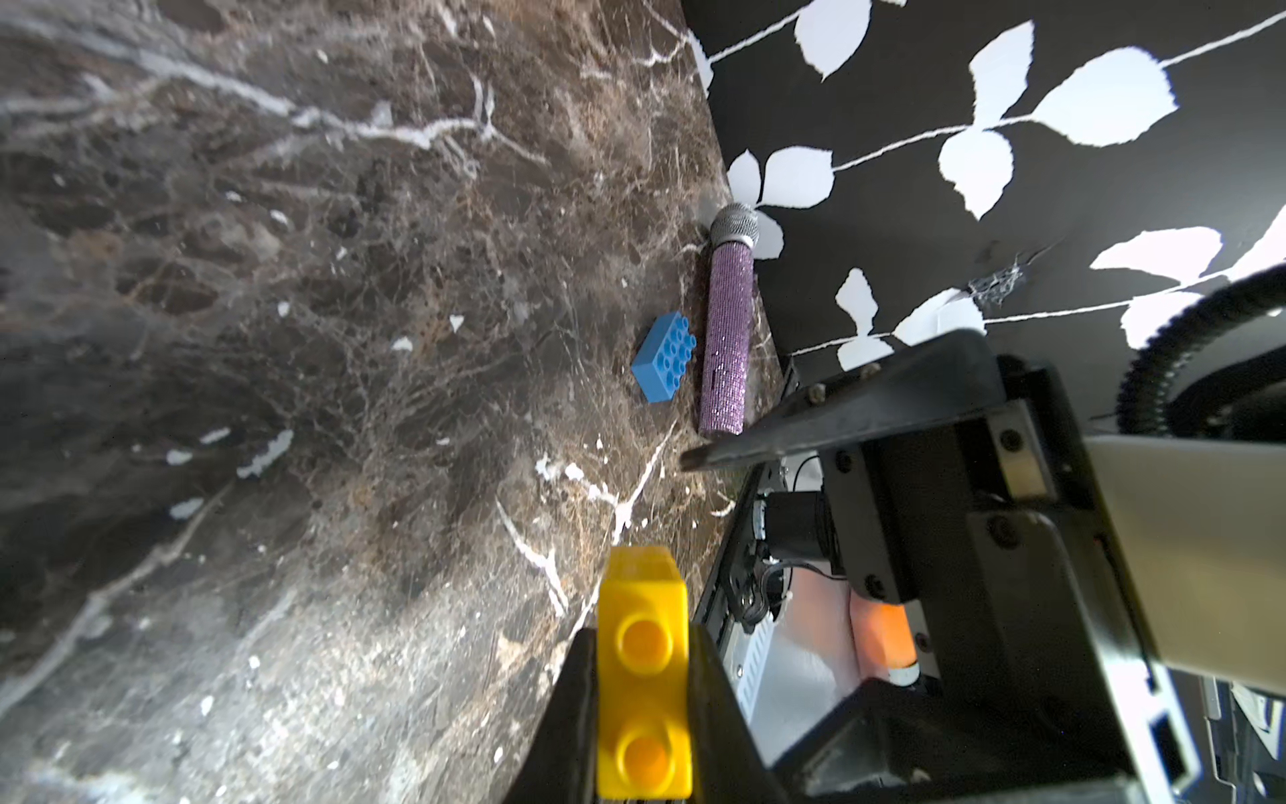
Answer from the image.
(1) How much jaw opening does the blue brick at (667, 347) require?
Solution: The blue brick at (667, 347): about 3.6 centimeters.
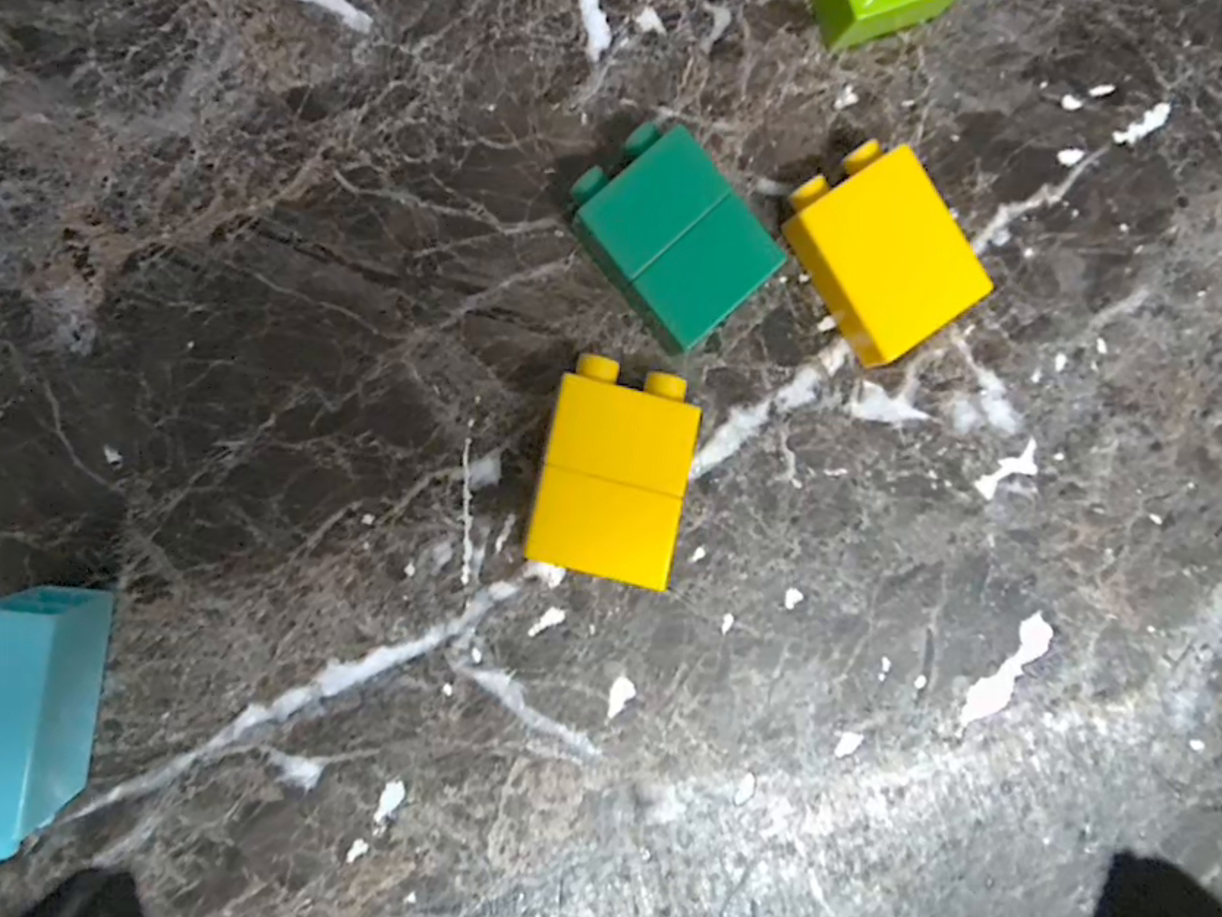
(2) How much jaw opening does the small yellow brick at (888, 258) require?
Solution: The small yellow brick at (888, 258): about 3.5 centimeters.
